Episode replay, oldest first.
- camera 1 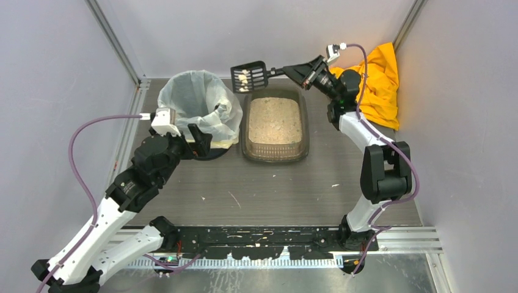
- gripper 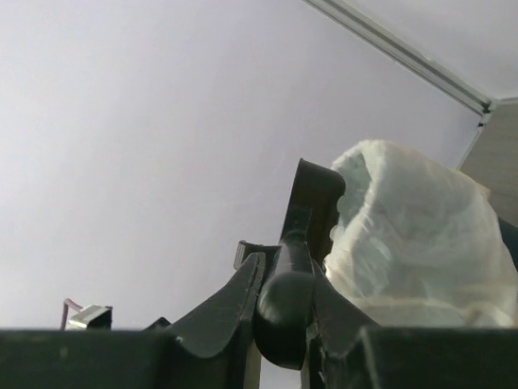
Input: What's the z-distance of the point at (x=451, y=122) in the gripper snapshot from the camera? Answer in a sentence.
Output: The z-distance from the camera to the point at (x=451, y=122) in the gripper snapshot is 82.7 cm.
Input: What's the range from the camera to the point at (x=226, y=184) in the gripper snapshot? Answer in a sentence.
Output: The depth at the point at (x=226, y=184) in the gripper snapshot is 83.5 cm.
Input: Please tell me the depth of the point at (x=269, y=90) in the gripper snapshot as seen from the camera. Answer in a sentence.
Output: The point at (x=269, y=90) in the gripper snapshot lies at roughly 80.7 cm from the camera.
